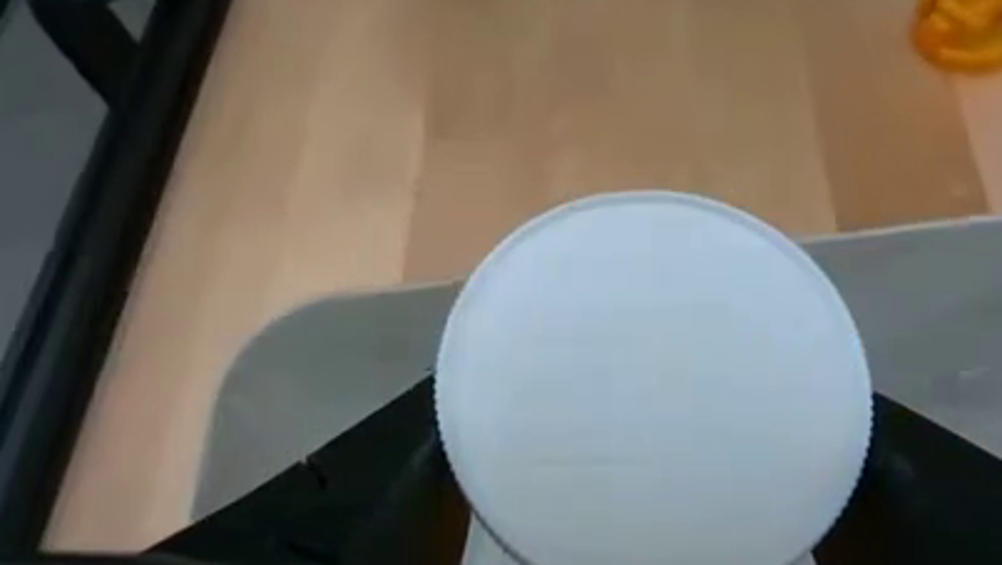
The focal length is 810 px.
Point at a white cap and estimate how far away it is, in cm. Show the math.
Location: (657, 374)
Edge pixels: (439, 415), (868, 382)
Size in pixels = sqrt((868 - 439)^2 + (415 - 382)^2) = 430 px
Real size ≈ 4.4 cm
Distance = focal length * real size / size in pixels = 810 * 4.4 / 430 = 8.3 cm
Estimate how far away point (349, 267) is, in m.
0.27
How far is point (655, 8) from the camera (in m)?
0.31
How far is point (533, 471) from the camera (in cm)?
8.0
